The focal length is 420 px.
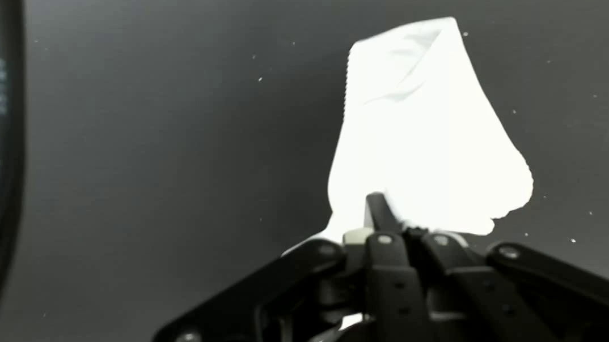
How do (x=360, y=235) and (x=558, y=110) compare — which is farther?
(x=558, y=110)

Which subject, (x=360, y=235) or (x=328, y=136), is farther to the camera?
(x=328, y=136)

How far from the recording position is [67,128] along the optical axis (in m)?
0.260

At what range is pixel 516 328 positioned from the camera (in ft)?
0.267

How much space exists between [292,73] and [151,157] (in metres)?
0.105

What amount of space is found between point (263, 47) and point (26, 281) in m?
0.243

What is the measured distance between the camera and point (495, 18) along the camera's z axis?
237mm

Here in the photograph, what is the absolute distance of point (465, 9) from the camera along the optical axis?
0.235 m

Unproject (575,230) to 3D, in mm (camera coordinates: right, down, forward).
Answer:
(197, 43, 298)

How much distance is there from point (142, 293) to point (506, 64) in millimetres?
295

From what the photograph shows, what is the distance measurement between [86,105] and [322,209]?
0.162 meters

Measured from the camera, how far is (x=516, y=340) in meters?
0.077

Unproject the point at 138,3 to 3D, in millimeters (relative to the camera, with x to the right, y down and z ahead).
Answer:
(-91, -92, 231)

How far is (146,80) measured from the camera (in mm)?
248

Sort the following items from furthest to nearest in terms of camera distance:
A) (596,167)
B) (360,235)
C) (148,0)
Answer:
1. (596,167)
2. (148,0)
3. (360,235)

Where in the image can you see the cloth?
(426,140)

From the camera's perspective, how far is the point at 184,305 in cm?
31.8

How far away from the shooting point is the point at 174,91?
251 millimetres
